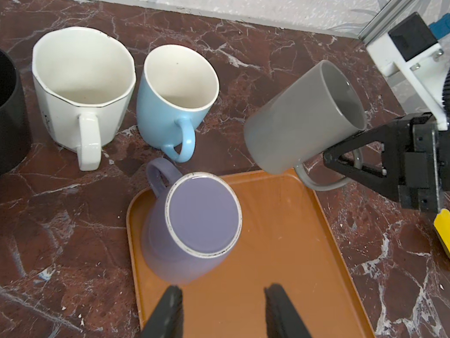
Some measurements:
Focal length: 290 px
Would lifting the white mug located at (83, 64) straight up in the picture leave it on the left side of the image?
yes
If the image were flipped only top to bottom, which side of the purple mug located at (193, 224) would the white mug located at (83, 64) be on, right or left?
left
